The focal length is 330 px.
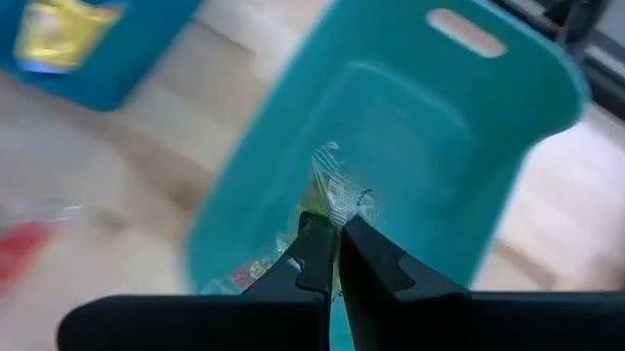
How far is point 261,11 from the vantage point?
0.24 m

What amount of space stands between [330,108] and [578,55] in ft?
0.61

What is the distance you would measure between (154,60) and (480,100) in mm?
221

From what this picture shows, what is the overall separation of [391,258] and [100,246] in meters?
0.20

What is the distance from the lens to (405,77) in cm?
23.7

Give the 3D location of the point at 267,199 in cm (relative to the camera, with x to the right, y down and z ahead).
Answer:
(-3.0, 1.6, 21.6)

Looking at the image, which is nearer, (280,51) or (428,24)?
(428,24)

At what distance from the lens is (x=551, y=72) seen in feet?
0.59

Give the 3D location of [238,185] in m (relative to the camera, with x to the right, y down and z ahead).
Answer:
(-0.038, 0.005, 0.166)

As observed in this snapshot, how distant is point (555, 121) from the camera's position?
183mm

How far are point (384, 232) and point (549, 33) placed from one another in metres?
0.20

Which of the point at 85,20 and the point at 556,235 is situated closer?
the point at 85,20

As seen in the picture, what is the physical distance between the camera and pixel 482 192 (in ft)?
0.69

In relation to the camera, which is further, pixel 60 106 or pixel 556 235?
pixel 556 235

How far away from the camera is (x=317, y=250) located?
2.96 inches

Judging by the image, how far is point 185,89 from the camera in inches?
8.93

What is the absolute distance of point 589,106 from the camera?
0.867 ft
